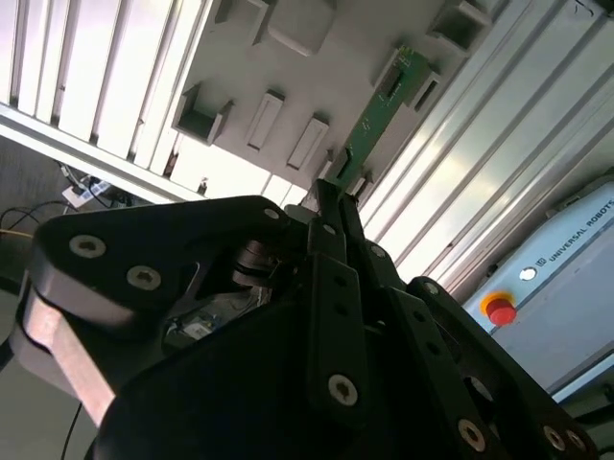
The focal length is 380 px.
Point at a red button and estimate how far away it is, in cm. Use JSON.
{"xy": [500, 310], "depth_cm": 40.7}
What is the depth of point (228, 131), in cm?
37.0
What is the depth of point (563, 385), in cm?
50.7
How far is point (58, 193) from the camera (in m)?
1.37
